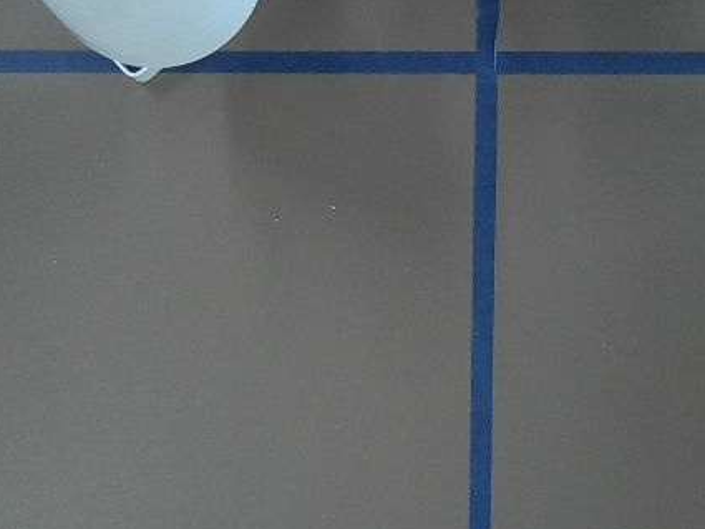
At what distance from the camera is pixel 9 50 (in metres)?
0.335

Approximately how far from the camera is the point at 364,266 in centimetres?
34.3

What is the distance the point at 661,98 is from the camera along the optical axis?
1.116 feet

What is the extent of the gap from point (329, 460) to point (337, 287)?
78 millimetres

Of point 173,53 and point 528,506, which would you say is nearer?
point 173,53

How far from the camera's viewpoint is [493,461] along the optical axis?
0.349 metres

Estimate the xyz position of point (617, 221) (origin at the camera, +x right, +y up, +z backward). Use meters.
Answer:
(0.117, 0.019, -0.343)

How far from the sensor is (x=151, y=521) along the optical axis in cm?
34.8

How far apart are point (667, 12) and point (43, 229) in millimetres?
289

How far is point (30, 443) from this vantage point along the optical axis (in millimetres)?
345

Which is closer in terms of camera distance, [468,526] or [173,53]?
[173,53]

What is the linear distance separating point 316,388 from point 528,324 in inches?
3.90

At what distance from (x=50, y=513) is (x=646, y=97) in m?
0.324

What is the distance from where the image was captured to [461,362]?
0.346 meters

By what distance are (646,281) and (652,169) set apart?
4.9 centimetres

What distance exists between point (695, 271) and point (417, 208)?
0.127 m

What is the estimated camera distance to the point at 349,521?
1.147 feet

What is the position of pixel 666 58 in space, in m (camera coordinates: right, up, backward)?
(0.137, 0.090, -0.339)

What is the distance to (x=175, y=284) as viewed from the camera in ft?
1.121

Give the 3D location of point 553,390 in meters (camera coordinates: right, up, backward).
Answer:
(0.090, -0.056, -0.347)

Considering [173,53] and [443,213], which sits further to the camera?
[443,213]
